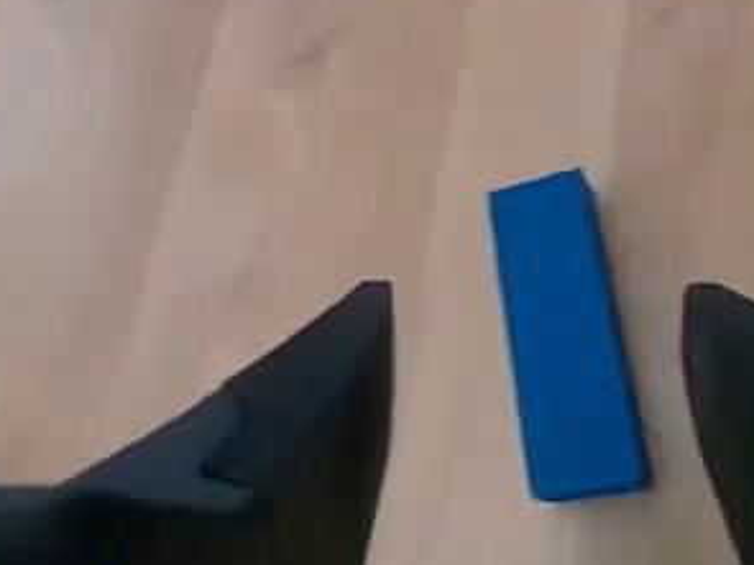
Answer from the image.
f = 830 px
length the blue bar at column 561, row 336 please
Measure in m. -> 0.072 m
Width of the blue bar at column 561, row 336 please. Measure in m. -> 0.025 m
The blue bar at column 561, row 336 is how far from the camera (m)? -> 0.181 m
